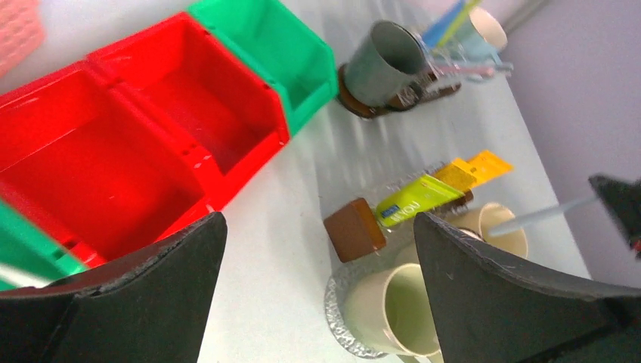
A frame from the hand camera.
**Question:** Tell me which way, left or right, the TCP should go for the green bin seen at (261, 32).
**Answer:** left

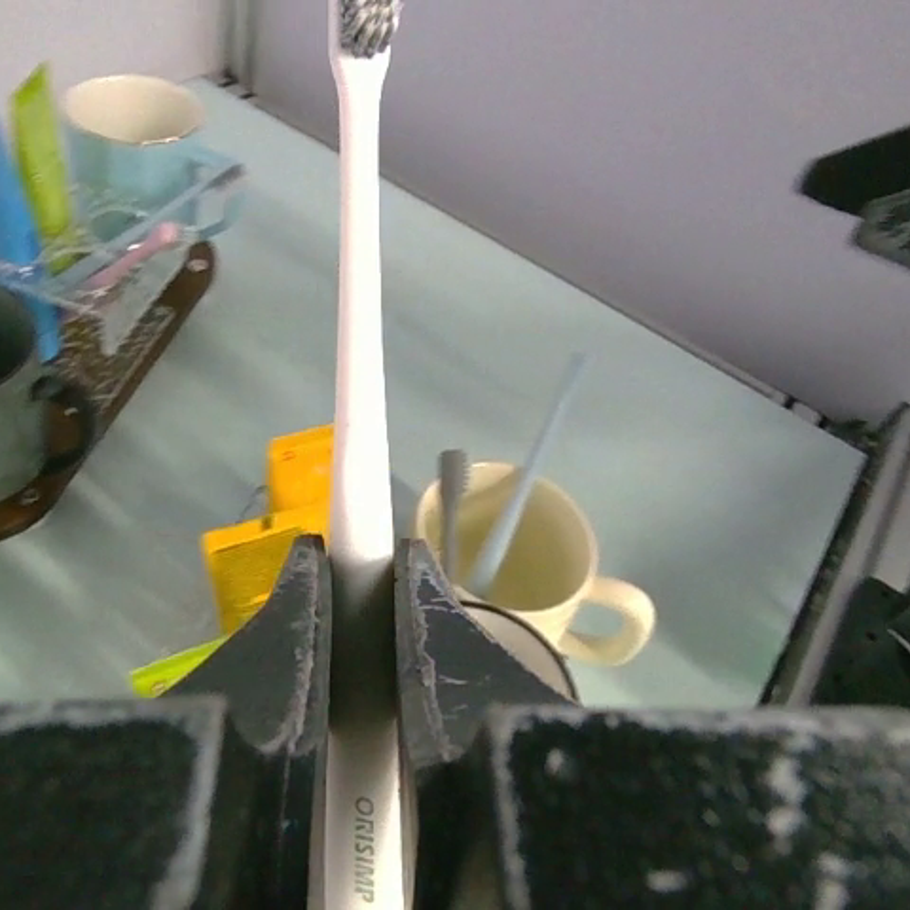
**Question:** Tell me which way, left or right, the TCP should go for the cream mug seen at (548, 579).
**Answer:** right

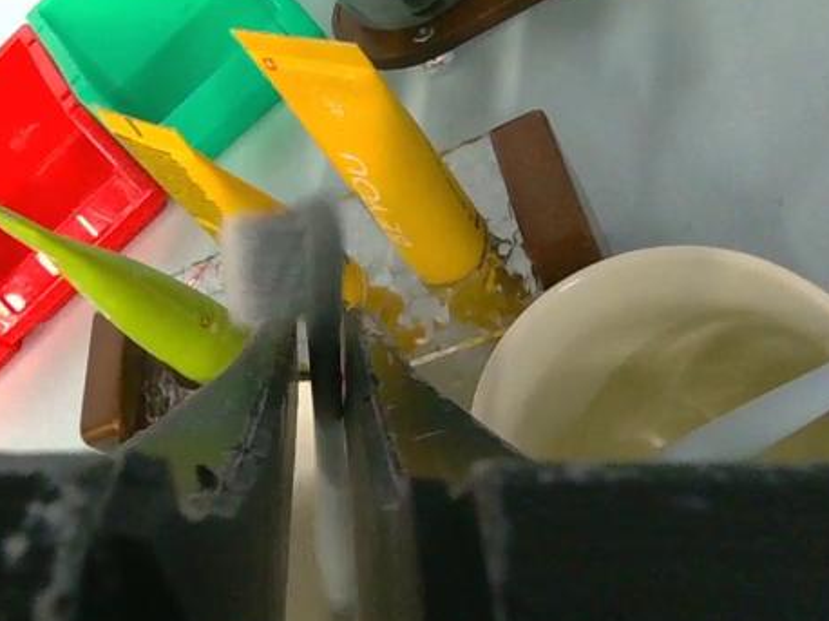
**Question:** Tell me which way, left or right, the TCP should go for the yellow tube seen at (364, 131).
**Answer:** right

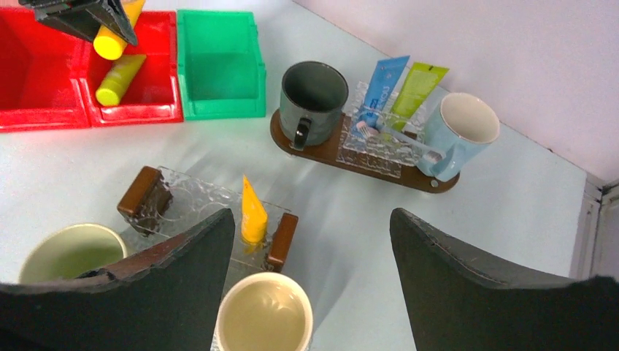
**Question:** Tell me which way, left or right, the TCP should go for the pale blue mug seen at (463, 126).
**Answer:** right

